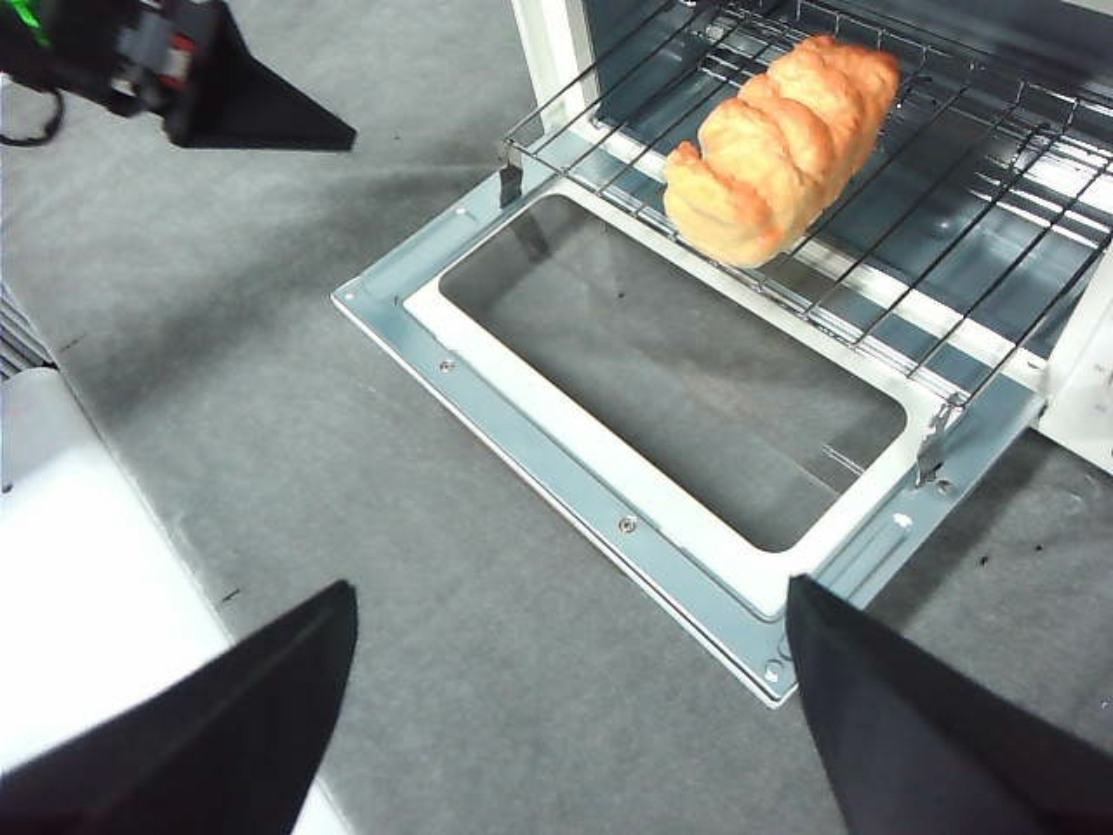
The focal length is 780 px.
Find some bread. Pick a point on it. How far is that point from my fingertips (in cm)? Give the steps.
Where the fingertips would meet: at (576, 603), depth ≈ 12.3 cm
Bread: at (783, 146), depth ≈ 29.4 cm
Ahead = object depth - fingertip depth = 29.4 - 12.3 = 17.1 cm
Right of the fingertips ≈ 7.8 cm
Down from the fingertips ≈ -13.0 cm
Distance = sqrt(ahead^2 + right^2 + down^2) = sqrt(17.1^2 + 7.8^2 + (-13.0)^2) = 22.9 cm
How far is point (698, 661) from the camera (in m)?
0.325
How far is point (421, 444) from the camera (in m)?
0.409
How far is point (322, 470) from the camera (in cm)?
41.0
